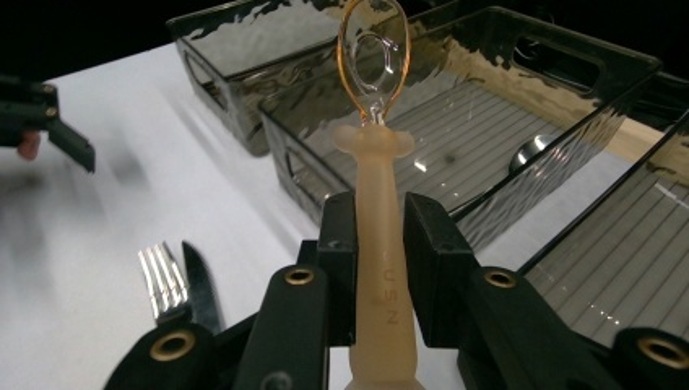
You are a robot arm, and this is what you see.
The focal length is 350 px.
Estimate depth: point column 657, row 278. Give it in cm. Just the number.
22.2
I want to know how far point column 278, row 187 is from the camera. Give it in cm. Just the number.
29.3
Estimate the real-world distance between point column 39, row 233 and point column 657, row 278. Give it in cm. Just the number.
44.0
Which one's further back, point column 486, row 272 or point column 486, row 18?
point column 486, row 18
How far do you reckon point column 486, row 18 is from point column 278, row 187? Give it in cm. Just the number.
26.2
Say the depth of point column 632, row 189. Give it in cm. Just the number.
27.2
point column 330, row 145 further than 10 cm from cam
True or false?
True
